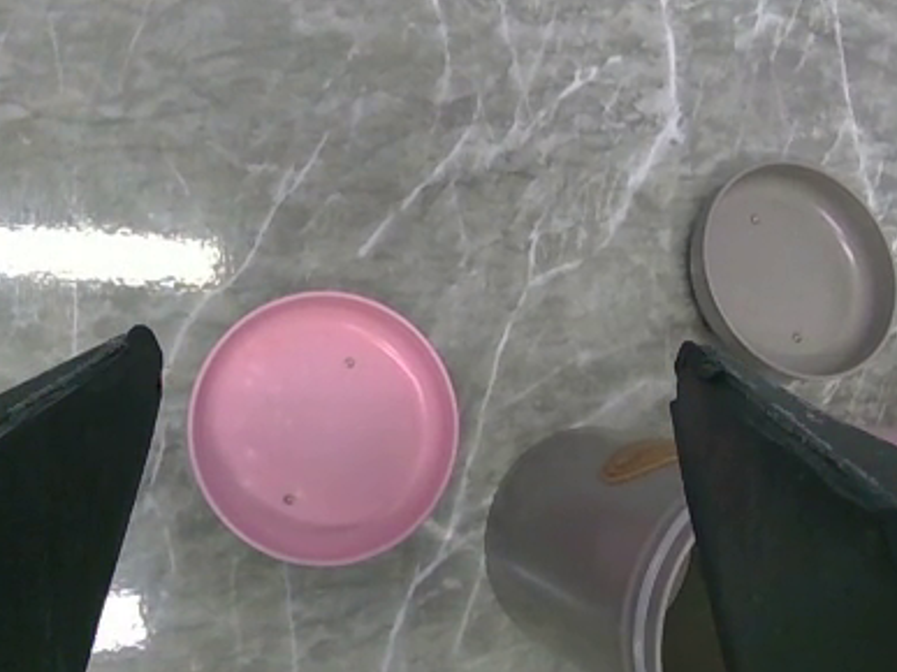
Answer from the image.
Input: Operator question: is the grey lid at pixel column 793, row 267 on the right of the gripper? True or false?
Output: true
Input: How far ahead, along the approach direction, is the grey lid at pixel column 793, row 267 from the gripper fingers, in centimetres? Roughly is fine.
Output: Roughly 21 centimetres ahead of the tips.
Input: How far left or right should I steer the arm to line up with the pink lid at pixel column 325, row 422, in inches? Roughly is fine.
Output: My estimate is 2 inches to the left.
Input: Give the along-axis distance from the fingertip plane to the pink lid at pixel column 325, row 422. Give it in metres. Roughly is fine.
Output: That'd be 0.11 metres.
